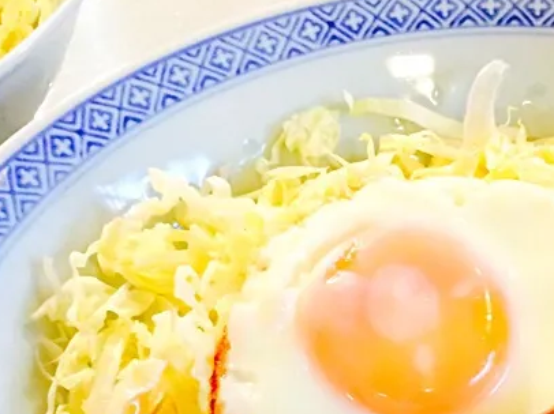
What's the egg yolk at pixel column 407, row 326's width? [cm]
4.2
